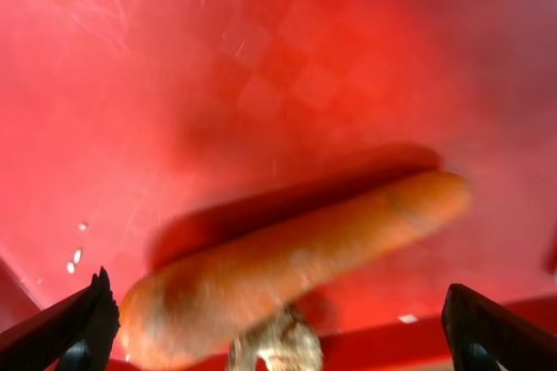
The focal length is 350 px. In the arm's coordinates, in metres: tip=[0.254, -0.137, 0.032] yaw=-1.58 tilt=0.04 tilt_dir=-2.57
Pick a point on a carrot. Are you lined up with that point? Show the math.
Carrot: pixel (300, 258)
Where the gripper would land: (275, 256)
Error right in the image ~ 0.008 m
Error up in the image ~ 0.000 m
Image right, in the arm's axes = (cos(yaw), sin(yaw)) = (cos(-1.58), sin(-1.58)) = (-0.009, -1.000)
Image up, in the arm's axes = (-sin(yaw), cos(yaw)) = (1.000, -0.009)
Move = error right * image right + error up * image up = 0.008 * (-0.009, -1.000) + 0.000 * (1.000, -0.009) = (0.000, -0.008) m
New position = tip + move = (0.254, -0.137) + (0.000, -0.008) = (0.254, -0.145) m
Length of the move = sqrt(0.000**2 + (-0.008)**2) = 0.008 m
Lined up (within 0.02 m)? 0.008 < 0.02, so yes
